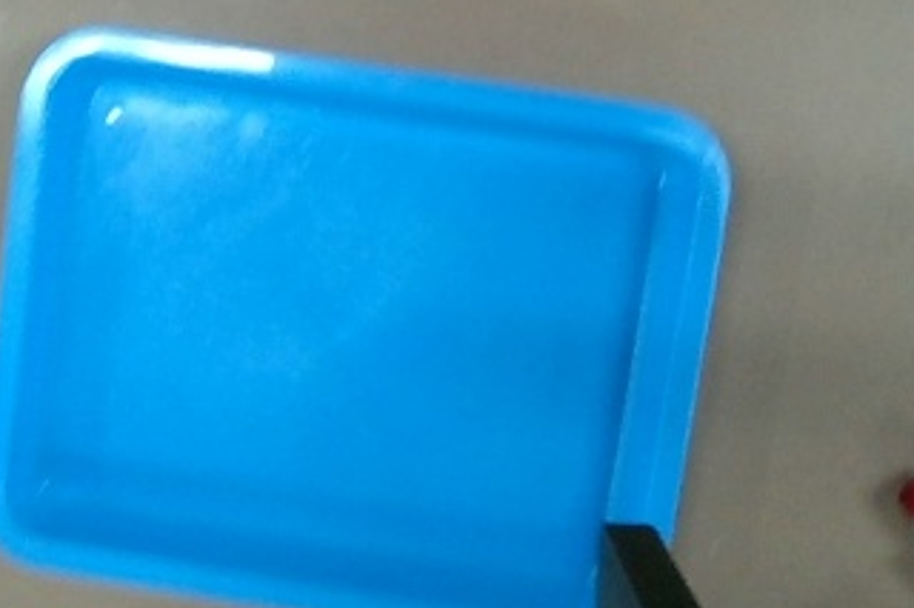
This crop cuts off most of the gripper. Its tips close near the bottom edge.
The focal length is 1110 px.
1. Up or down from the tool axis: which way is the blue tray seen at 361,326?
down
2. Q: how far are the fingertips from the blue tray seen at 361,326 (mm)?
389
